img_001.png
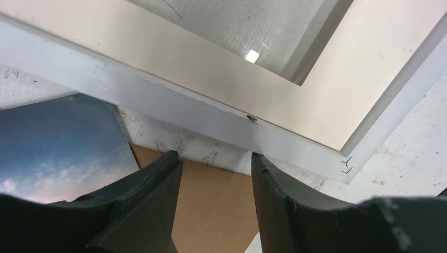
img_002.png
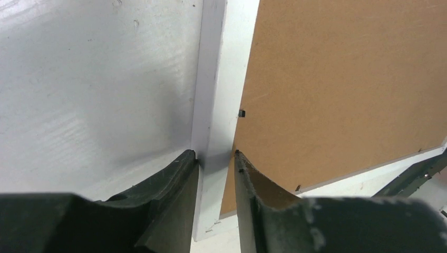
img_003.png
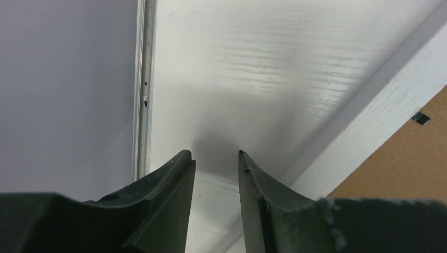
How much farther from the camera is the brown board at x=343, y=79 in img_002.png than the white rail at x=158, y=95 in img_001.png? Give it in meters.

0.051

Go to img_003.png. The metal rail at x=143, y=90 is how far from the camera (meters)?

0.164

